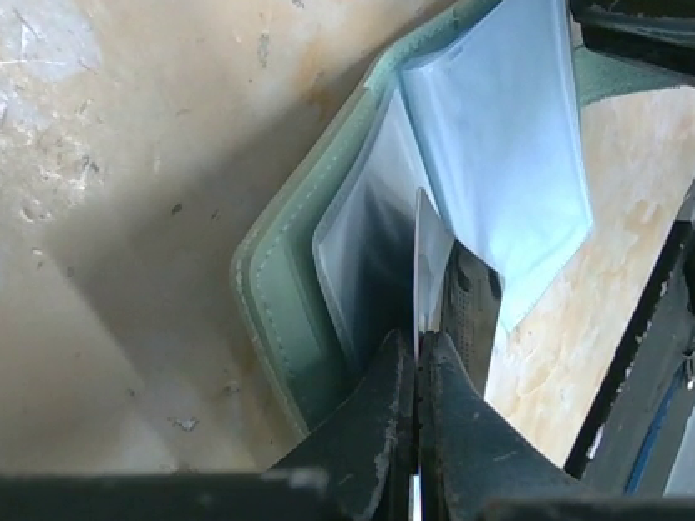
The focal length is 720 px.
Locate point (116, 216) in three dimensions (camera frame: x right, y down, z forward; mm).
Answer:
(-37, -7, 120)

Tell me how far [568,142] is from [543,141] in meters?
0.02

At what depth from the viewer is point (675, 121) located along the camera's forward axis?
1.102 ft

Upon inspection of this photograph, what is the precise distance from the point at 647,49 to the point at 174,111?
0.15 m

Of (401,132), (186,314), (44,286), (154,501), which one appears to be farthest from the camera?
(401,132)

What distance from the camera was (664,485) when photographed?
15.55 inches

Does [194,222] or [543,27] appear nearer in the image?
[194,222]

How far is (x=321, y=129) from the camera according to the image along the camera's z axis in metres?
0.15

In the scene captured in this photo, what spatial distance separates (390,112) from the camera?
158 mm

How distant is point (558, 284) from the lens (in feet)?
0.85

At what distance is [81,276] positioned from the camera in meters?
0.12

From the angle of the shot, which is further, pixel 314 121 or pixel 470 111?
pixel 470 111

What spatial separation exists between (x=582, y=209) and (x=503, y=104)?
66mm

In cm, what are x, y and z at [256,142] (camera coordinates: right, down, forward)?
(-1.7, -2.2, 14.0)

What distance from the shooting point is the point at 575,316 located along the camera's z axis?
0.900 feet

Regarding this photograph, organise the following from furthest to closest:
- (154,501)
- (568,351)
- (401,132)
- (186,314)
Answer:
(568,351), (401,132), (186,314), (154,501)

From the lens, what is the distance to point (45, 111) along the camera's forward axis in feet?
0.36

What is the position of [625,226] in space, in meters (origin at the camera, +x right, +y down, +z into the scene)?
(0.122, -0.015, 0.304)

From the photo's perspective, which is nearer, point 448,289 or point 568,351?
point 448,289

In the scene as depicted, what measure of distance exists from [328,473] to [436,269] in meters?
0.09

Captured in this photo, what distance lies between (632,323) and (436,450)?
282 mm

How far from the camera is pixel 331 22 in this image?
0.15m

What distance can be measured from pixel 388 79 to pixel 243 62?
0.04 meters
